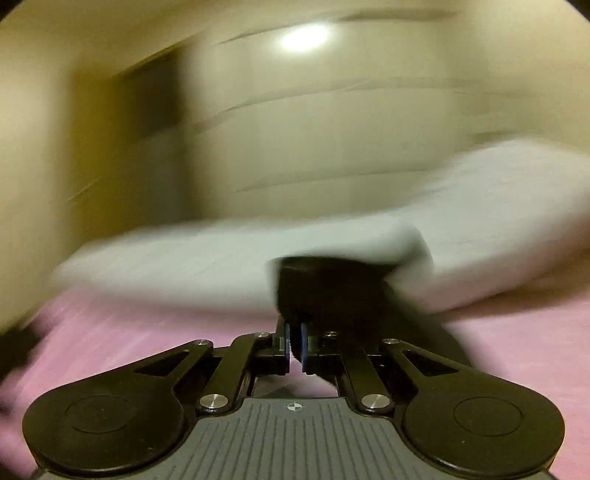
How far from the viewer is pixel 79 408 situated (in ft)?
0.143

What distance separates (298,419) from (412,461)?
0.027 meters

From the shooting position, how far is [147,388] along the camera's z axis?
2.30 inches

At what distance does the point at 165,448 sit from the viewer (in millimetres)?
40

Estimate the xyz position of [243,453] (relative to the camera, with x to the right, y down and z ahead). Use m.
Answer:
(-0.008, 0.039, 0.043)

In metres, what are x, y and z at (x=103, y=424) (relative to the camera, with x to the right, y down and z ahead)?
(-0.041, 0.038, 0.042)

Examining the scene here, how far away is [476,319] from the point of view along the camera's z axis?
293 mm

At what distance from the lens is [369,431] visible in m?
0.048

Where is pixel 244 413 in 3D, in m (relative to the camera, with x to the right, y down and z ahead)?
(-0.010, 0.037, 0.055)

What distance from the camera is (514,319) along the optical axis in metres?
0.266

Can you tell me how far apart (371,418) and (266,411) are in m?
0.024

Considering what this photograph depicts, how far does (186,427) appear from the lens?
0.050 metres

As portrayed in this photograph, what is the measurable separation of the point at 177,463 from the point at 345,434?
1.38 inches

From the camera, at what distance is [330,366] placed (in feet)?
0.282

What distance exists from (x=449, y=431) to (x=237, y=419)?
0.048 metres

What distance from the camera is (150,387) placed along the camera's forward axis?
59mm
